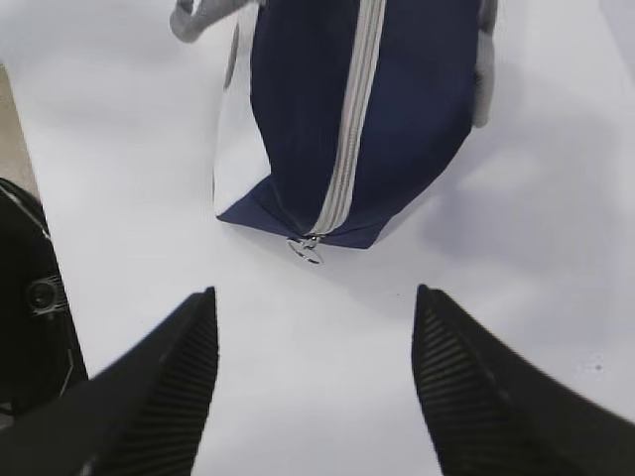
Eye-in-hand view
Operator: Give the lateral move that would center the gripper on the bag seen at x=347, y=109. Measure in cm.
Robot: 1.8 cm right
Operator: In the eye-in-hand camera, how far vertically is the bag seen at x=347, y=109 from the gripper's approach line in cm?
Robot: 2.5 cm up
Operator: Ignoring left-right and up-down, how far ahead of the fingers along the gripper's axis is the bag seen at x=347, y=109 in cm?
Robot: Approximately 13.6 cm
